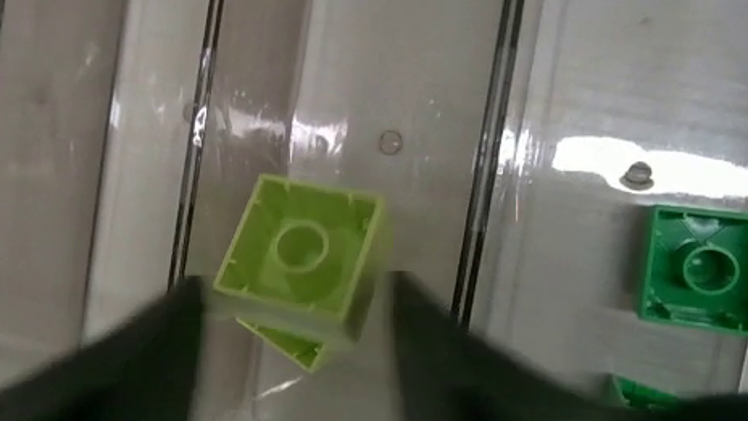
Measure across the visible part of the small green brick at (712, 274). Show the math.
Real size ≈ 3.2 cm
Endpoints: (705, 328), (721, 211)
Size in the image = √((721 − 705)² + (328 − 211)²) = 118 px
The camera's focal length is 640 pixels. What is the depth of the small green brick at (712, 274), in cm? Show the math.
Depth = focal length × real size ÷ size in the image = 640 × 3.2 ÷ 118 = 17.4 cm
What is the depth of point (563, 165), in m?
0.20
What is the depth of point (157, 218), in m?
0.25
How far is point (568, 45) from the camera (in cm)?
20.0
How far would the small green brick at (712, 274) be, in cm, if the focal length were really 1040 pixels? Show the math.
Depth = focal length × real size ÷ size in the image = 1040 × 3.2 ÷ 118 = 28.2 cm
